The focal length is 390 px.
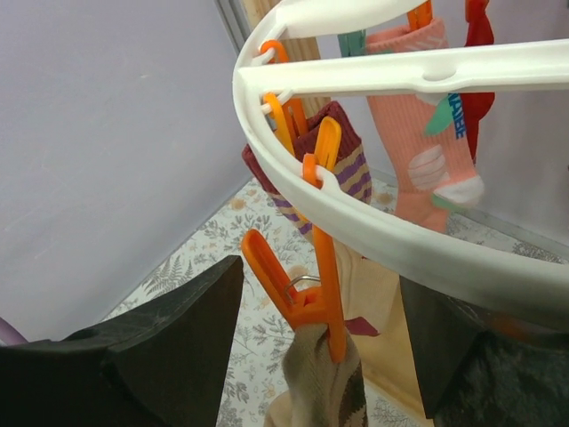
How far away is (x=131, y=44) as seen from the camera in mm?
613

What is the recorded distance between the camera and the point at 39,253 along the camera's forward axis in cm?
65.0

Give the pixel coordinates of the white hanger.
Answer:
[405, 245]

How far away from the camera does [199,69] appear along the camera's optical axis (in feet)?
2.313

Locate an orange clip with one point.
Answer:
(311,298)

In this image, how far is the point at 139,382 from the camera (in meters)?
0.070

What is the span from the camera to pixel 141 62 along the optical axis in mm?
634

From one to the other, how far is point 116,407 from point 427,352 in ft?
0.265

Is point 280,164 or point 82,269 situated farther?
point 82,269

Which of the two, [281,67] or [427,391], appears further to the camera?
[281,67]

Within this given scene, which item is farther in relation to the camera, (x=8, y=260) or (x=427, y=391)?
(x=8, y=260)

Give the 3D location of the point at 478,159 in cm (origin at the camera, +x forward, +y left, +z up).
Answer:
(55.7, -29.5, 8.2)

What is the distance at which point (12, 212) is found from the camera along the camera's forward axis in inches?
23.57

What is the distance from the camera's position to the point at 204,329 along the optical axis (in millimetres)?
105

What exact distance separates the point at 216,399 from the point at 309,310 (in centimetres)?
5.2

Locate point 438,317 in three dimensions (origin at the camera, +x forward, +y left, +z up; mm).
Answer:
(96, -40, -27)

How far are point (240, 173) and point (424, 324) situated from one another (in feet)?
2.540

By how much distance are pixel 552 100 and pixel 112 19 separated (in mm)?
604

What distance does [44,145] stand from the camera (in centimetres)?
59.2
